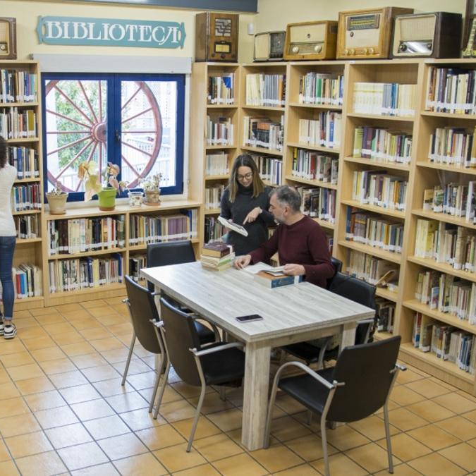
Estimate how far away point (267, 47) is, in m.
6.689
